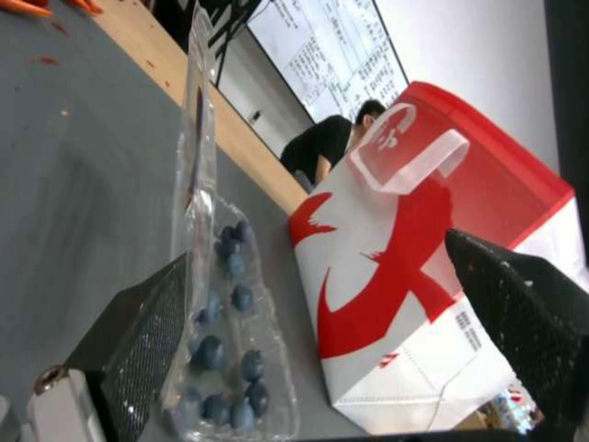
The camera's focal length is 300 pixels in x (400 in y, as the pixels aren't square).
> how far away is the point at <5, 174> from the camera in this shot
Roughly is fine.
170 millimeters
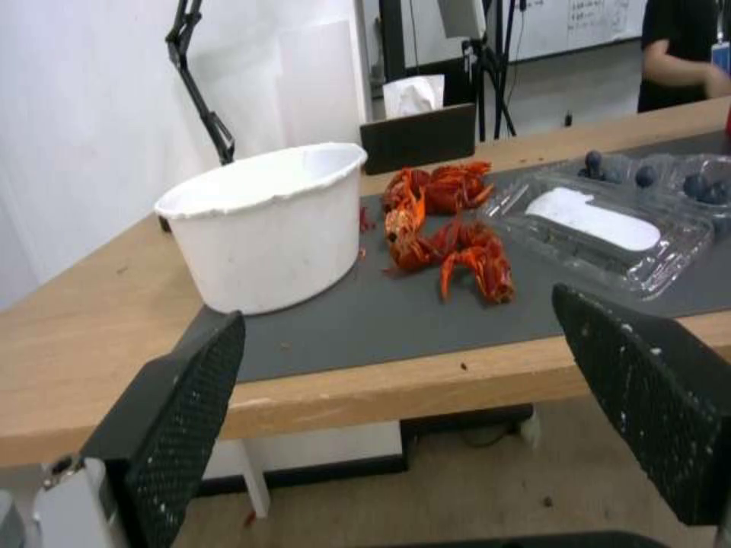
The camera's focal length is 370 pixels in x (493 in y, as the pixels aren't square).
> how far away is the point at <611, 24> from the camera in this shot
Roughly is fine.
2307 millimeters
